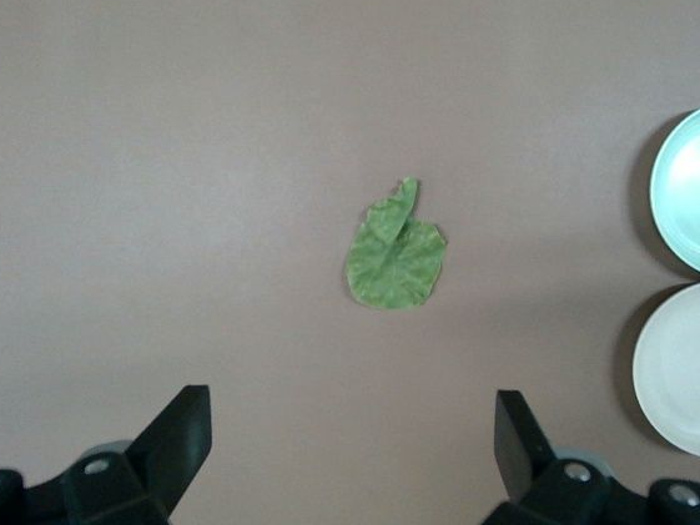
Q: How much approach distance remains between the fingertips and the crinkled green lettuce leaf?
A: Close to 383 mm.
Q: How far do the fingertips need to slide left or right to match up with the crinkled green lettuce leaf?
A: 23 mm right, approximately.
